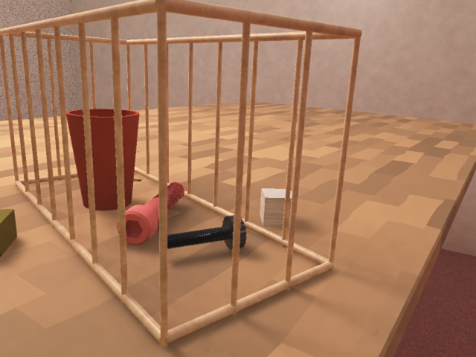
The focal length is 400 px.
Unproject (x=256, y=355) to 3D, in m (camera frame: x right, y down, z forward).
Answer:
(0.010, 0.096, 0.215)

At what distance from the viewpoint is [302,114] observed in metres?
0.246

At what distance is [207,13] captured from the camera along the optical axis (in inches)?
7.30

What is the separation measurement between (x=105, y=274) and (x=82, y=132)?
0.545ft

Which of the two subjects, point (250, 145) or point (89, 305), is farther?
point (250, 145)

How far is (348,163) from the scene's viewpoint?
680 mm

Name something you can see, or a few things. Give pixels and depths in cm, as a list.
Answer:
- block (273, 207): 38.7 cm

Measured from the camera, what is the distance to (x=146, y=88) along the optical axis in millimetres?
501

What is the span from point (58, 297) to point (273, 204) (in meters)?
0.205

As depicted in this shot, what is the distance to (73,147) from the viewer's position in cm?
40.1

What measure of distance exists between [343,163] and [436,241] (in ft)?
0.523

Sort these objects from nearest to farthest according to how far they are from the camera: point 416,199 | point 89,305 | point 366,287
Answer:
point 89,305
point 366,287
point 416,199

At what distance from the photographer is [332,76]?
97.15 inches

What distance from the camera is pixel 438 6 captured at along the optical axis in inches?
83.54

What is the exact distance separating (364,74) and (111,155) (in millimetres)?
2251

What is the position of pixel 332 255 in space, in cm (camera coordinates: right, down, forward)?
(7.4, 6.0, 30.7)

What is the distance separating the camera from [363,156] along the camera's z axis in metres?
0.741

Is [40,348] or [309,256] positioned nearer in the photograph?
[40,348]
